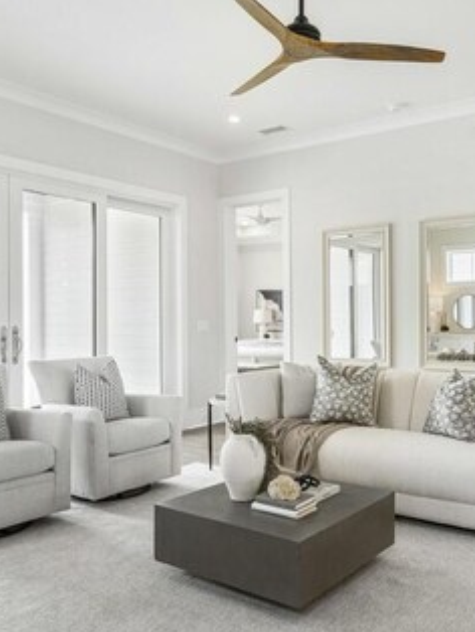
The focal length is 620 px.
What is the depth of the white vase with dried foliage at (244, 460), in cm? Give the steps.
Endpoints: (239, 418), (246, 502)
Real size ≈ 38.0 cm
Apparent size = sqrt((246 - 239)^2 + (502 - 418)^2) = 84 px
Depth = focal length * real size / apparent size = 620 * 38.0 / 84 = 280.5 cm
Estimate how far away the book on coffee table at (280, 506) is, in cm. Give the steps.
Endpoints: (250, 505), (318, 508)
Real size ≈ 28.7 cm
Apparent size = sqrt((318 - 250)^2 + (508 - 505)^2) = 68 px
Depth = focal length * real size / apparent size = 620 * 28.7 / 68 = 261.7 cm
